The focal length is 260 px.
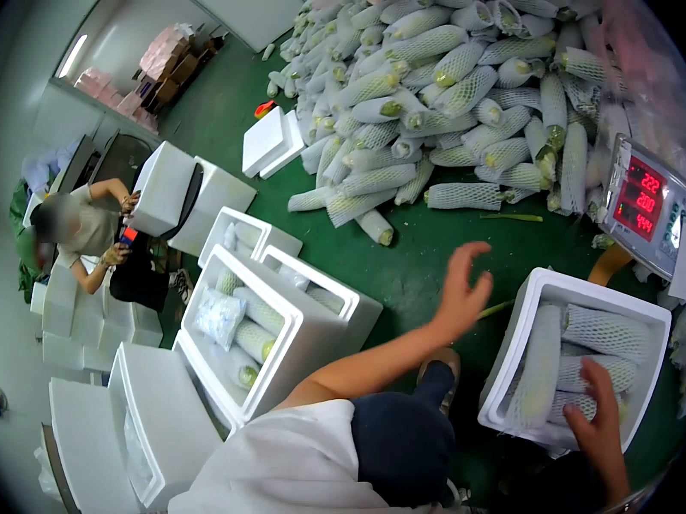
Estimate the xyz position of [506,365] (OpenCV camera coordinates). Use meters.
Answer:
(0.248, 0.163, 0.317)

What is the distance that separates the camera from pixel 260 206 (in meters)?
1.137

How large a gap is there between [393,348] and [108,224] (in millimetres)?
1410

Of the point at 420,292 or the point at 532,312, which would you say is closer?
the point at 532,312

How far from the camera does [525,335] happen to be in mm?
312

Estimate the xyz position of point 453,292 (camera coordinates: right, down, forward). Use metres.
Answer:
(0.165, 0.053, 0.367)

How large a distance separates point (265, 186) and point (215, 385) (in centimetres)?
95.2

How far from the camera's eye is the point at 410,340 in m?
0.368

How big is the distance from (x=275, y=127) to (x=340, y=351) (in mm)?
1062

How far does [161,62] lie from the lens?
9.857 feet

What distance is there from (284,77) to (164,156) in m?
0.925

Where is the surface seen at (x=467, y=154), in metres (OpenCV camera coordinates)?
(0.339, -0.272, 0.615)

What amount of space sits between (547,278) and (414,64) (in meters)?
0.613

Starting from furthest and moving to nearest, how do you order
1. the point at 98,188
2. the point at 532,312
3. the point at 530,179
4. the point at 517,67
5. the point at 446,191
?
the point at 98,188 → the point at 446,191 → the point at 530,179 → the point at 517,67 → the point at 532,312

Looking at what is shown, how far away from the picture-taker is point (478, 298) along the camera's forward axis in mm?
349

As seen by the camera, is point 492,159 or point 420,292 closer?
point 492,159

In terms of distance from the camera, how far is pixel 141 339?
1121 mm

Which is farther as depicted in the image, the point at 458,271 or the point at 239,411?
the point at 239,411

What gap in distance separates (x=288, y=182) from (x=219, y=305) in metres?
0.706

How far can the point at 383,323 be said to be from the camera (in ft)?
2.384

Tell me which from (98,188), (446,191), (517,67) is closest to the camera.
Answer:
(517,67)

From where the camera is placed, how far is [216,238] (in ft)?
3.062

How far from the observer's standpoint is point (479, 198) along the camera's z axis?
62.3 centimetres
